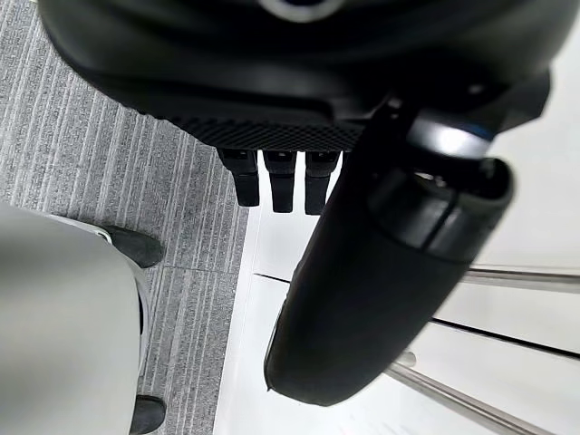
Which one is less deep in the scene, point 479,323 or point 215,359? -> point 479,323
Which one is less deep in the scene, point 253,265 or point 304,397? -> point 304,397
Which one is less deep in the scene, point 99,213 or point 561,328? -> point 561,328
